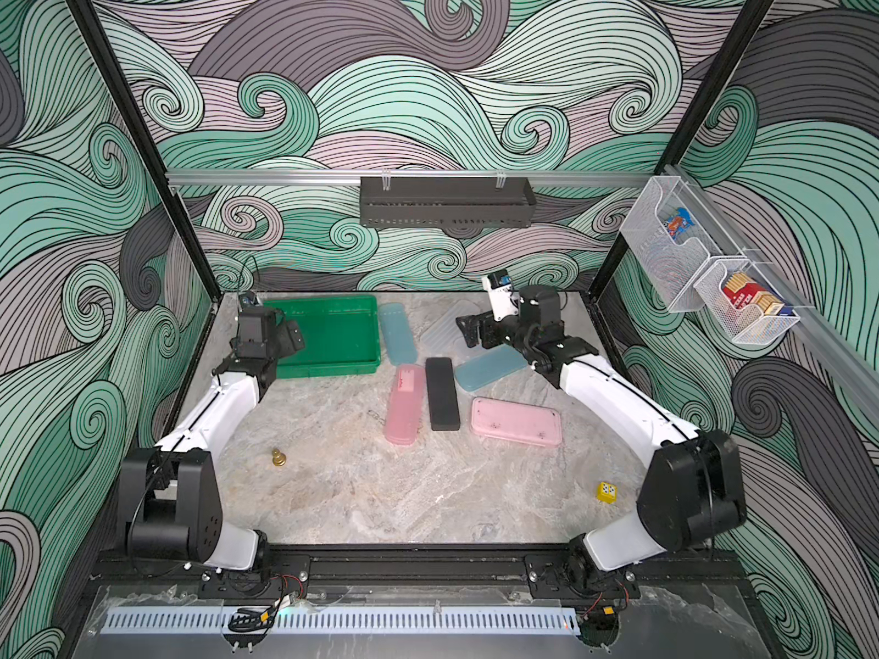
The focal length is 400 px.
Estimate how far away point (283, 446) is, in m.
0.917
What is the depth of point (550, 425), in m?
0.921
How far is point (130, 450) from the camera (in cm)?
87.1
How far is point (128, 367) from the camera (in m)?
0.866
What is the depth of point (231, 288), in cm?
126.5
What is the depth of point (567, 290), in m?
1.265
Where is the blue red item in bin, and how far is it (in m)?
(674, 224), 0.857 m
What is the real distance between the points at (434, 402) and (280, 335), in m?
0.420
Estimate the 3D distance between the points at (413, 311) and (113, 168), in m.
0.790
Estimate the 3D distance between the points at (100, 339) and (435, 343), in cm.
75.9
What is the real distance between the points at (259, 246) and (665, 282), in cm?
100.7
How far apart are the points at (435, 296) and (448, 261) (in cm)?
11.3
